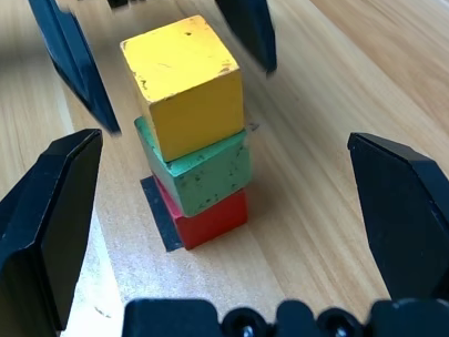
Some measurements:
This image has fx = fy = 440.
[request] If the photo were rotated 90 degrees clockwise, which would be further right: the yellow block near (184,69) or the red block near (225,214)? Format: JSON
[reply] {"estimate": "the yellow block"}
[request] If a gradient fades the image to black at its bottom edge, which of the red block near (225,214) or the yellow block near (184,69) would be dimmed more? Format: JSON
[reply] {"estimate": "the red block"}
